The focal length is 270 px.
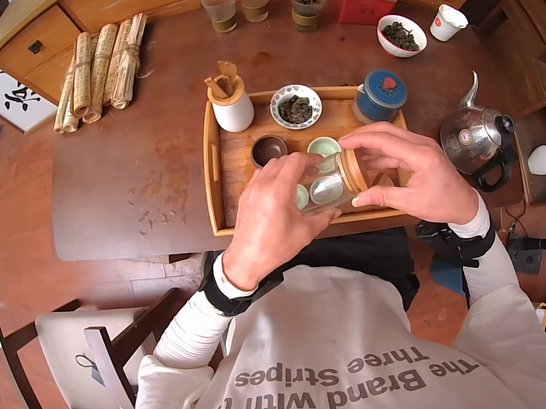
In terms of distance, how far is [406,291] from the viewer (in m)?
0.516

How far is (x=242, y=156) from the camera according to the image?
47.9 centimetres

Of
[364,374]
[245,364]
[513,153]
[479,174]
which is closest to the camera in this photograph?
[364,374]

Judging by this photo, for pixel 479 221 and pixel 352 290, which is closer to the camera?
pixel 479 221

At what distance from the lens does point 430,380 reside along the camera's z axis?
16.8cm

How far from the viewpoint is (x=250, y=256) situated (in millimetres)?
263

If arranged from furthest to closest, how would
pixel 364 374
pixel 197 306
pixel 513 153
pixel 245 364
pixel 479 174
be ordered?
pixel 479 174 → pixel 513 153 → pixel 197 306 → pixel 245 364 → pixel 364 374

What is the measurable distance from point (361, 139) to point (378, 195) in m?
0.059

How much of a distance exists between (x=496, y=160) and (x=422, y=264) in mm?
822

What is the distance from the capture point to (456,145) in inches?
16.89

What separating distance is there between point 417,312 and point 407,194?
119.7 cm

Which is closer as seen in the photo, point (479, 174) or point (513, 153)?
point (513, 153)

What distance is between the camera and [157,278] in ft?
3.744

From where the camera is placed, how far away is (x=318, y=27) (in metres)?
0.520

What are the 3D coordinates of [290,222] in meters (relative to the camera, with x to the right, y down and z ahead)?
(0.018, 0.018, 0.266)

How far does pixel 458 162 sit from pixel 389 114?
7.73 inches

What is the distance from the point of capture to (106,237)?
502 mm

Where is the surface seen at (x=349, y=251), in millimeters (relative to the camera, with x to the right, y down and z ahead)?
(152, 94, 520)

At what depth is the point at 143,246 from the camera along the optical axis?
488 millimetres

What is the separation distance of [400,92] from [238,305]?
0.385 metres

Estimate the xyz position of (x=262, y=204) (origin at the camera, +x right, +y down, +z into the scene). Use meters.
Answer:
(-0.010, 0.000, 0.259)

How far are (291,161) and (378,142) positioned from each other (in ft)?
0.285

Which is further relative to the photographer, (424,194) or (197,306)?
(197,306)
